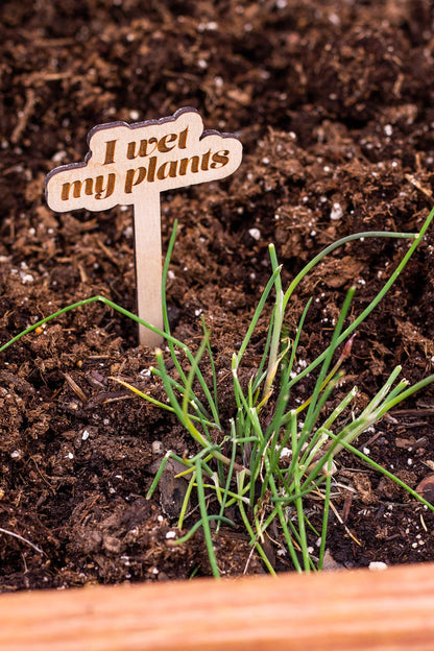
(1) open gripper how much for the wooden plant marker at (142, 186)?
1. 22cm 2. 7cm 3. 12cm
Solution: 2. 7cm
